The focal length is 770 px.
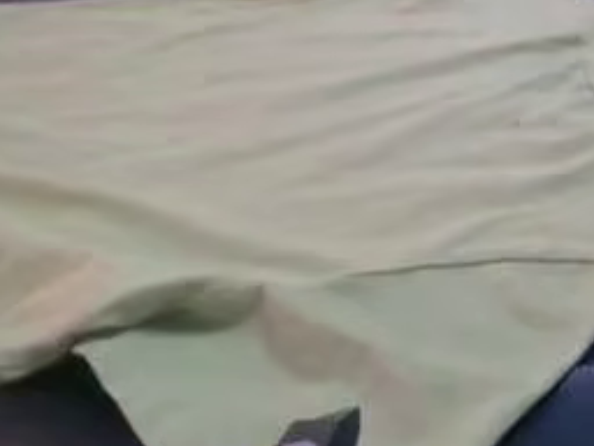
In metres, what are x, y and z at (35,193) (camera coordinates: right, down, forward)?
(-0.120, -0.013, 0.398)

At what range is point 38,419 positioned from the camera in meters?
0.289

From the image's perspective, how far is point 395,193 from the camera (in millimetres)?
347

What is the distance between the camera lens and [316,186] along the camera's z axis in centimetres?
36.3

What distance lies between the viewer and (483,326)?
26.8 cm

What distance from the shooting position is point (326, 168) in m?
0.375

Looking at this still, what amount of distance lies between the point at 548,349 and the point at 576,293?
3.2cm

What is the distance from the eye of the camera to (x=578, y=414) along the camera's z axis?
0.741ft

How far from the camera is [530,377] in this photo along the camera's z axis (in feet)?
0.793

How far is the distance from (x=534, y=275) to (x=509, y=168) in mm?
79

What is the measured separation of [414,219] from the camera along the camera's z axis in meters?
0.328

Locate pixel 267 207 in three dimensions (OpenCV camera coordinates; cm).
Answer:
(-1.1, -0.7, 35.7)

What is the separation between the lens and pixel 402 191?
0.346m

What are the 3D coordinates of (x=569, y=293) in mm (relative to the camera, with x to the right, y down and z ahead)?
(101, 26, 271)
